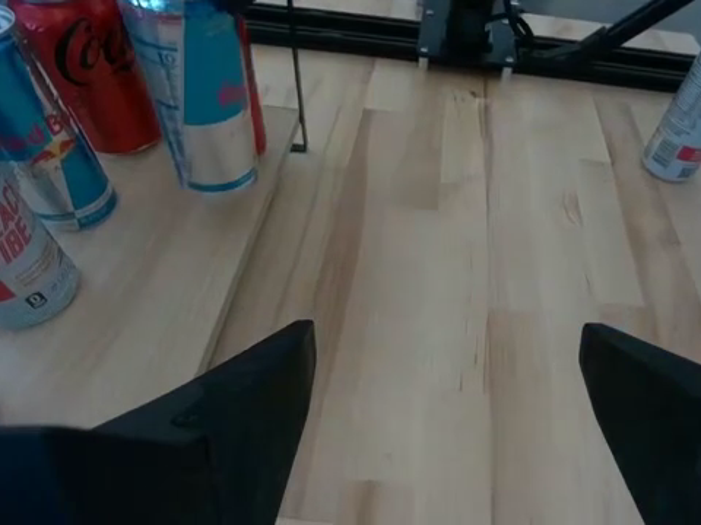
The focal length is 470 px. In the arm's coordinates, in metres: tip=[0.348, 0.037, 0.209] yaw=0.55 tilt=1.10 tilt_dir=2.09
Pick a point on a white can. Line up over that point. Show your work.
White can: at (10, 269)
Where the gripper would land: below the image
Error right in the image ≈ -0.225 m
Error up in the image ≈ 0.111 m
Image right, in the arm's axes = (cos(yaw), sin(yaw)) = (cos(0.55), sin(0.55)) = (0.853, 0.523)
Image up, in the arm's axes = (-sin(yaw), cos(yaw)) = (-0.523, 0.853)
Move = error right × image right + error up × image up = -0.225 × (0.853, 0.523) + 0.111 × (-0.523, 0.853) = (-0.250, -0.023) m
Goal = tip + move = (0.348, 0.037) + (-0.250, -0.023) = (0.098, 0.014) m
Distance to move = √((-0.250)² + (-0.023)²) = 0.251 m
Lined up already (within 0.02 m)? 0.251 ≥ 0.02, so no
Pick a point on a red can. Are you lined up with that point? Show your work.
Red can: at (72, 29)
Where the gripper would land: below the image
Error right in the image ≈ -0.235 m
Error up in the image ≈ 0.261 m
Image right, in the arm's axes = (cos(yaw), sin(yaw)) = (cos(0.55), sin(0.55)) = (0.853, 0.523)
Image up, in the arm's axes = (-sin(yaw), cos(yaw)) = (-0.523, 0.853)
Move = error right × image right + error up × image up = -0.235 × (0.853, 0.523) + 0.261 × (-0.523, 0.853) = (-0.337, 0.100) m
Goal = tip + move = (0.348, 0.037) + (-0.337, 0.100) = (0.011, 0.137) m
Distance to move = √((-0.337)² + 0.100²) = 0.352 m
Lined up (within 0.02 m)? 0.352 ≥ 0.02, so no
